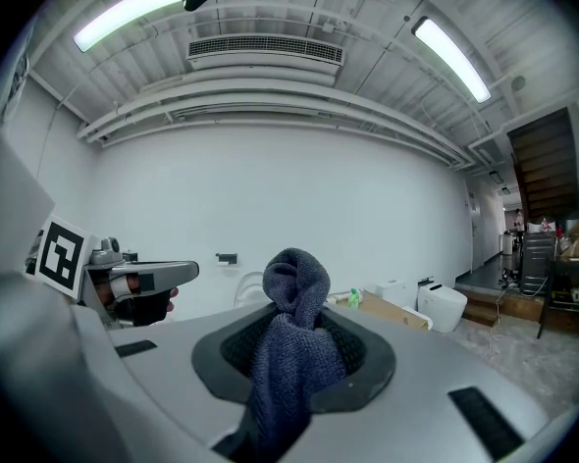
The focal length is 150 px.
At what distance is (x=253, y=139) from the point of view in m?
1.38

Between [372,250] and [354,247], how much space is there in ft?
0.76

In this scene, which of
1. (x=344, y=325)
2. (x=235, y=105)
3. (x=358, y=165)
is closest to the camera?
(x=344, y=325)

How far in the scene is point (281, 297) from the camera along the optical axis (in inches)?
3.48

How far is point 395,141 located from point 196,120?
2410 mm

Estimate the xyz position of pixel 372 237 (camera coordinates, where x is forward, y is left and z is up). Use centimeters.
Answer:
(148.8, -90.5, -7.2)

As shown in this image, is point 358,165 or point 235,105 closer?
point 235,105

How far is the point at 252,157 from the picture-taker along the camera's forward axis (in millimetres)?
1375

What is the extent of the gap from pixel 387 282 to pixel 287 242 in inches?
45.30

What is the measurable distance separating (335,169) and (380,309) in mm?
1400

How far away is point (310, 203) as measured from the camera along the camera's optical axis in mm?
1420

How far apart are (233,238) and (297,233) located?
596 mm

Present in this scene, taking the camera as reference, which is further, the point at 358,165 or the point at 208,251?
the point at 358,165

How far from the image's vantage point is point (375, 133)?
145.7 cm

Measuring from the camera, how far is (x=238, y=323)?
74 mm

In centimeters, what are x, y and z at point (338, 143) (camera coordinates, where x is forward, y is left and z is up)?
(150.7, -55.0, 101.2)

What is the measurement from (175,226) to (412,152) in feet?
10.48

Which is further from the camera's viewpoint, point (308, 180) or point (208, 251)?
point (308, 180)

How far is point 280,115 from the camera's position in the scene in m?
1.40

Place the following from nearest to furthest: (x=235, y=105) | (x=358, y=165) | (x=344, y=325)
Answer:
(x=344, y=325) → (x=235, y=105) → (x=358, y=165)

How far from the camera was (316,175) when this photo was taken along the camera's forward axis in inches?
56.99

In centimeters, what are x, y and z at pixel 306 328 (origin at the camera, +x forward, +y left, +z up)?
(7.3, -0.9, -5.3)

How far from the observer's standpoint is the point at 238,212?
132.8cm
